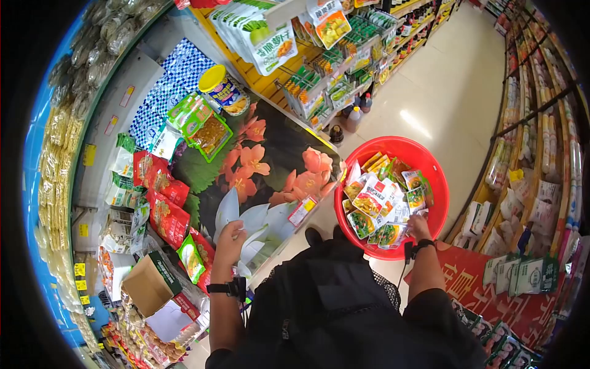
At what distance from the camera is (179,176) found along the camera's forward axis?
646mm

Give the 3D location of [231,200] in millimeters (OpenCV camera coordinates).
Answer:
(-254, 46, 574)

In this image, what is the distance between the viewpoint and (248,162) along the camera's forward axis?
0.589 metres

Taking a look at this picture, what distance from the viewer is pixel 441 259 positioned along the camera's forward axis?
1006 millimetres

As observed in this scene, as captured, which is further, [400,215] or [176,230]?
[400,215]

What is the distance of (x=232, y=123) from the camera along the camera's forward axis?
2.074 ft

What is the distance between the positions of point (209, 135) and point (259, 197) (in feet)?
1.031

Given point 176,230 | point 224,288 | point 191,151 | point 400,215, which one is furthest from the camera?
point 400,215

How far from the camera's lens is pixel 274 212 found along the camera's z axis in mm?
548

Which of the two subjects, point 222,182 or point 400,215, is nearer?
point 222,182

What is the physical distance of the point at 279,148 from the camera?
0.577m

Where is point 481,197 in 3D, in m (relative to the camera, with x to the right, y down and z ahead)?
(1.441, 0.098, 1.097)

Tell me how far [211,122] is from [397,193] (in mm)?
812

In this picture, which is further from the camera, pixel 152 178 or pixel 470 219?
pixel 470 219

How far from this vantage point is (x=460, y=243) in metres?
1.013

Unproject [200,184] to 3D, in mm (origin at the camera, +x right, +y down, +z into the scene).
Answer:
(-405, -3, 614)

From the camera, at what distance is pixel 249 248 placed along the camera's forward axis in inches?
21.30

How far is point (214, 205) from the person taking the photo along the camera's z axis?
1.920 ft

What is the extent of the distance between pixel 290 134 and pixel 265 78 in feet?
1.033

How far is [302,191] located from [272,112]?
0.958 ft

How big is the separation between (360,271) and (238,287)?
0.301 metres

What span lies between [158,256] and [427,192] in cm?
120.7

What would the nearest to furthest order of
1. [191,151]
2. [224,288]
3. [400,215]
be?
1. [224,288]
2. [191,151]
3. [400,215]
